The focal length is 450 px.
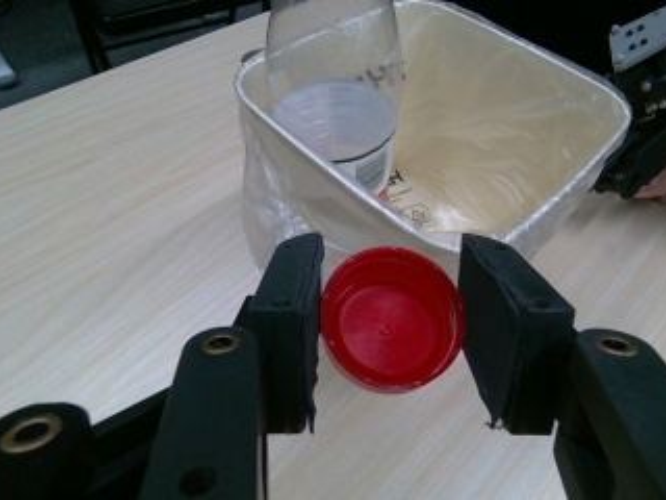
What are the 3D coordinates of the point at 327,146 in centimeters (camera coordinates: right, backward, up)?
(-0.2, -20.6, 4.7)

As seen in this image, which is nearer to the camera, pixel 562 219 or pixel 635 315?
pixel 562 219

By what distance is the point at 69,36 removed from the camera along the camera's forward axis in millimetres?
1647

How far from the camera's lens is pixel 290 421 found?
3.12 inches

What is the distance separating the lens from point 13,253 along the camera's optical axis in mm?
332

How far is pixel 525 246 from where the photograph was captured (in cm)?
17.8

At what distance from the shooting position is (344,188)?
183 mm

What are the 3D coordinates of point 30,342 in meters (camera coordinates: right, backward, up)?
(-0.190, -0.291, -0.058)

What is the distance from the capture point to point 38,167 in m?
0.384

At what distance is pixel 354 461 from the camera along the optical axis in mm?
252

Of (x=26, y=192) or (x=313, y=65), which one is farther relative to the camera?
(x=26, y=192)

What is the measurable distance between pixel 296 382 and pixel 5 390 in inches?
10.84

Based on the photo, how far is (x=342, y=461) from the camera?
0.828ft

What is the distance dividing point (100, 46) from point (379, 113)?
110.6cm

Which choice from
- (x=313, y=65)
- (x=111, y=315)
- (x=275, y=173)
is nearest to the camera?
(x=313, y=65)

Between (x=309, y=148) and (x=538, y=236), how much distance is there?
0.103m

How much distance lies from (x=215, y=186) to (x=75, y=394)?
18.2 cm
